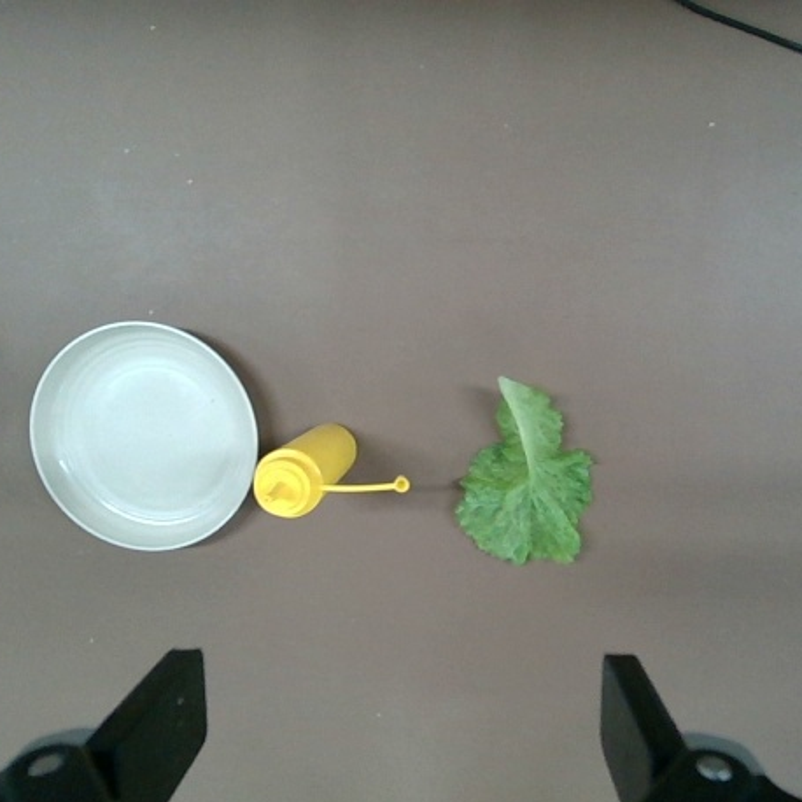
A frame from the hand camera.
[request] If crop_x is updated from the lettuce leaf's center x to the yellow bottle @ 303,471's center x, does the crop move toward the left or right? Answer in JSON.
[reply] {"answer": "left"}
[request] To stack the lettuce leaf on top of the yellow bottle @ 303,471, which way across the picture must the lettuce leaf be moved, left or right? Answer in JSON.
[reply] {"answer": "left"}
